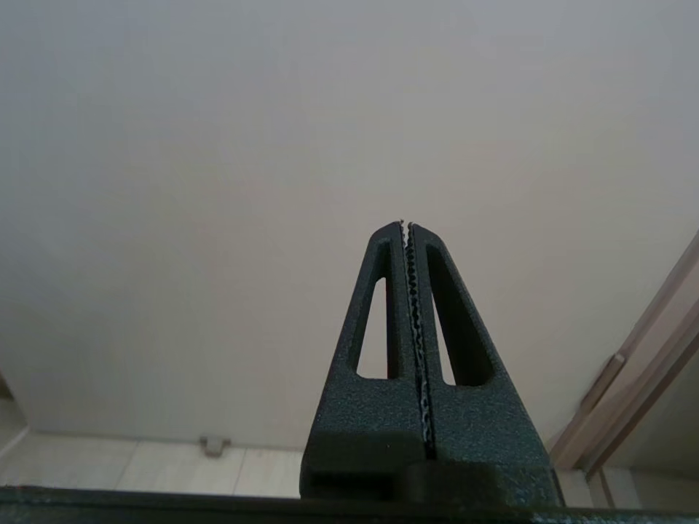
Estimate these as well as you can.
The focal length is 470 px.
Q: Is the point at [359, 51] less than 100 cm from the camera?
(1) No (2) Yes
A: 2
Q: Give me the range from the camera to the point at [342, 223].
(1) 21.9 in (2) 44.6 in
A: 1
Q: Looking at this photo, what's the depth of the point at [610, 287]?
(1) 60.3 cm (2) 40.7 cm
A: 1
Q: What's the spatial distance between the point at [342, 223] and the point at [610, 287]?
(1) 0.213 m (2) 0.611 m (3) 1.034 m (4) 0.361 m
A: 4
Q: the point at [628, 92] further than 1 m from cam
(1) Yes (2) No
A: 2
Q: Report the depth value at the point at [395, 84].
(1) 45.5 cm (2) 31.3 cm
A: 1
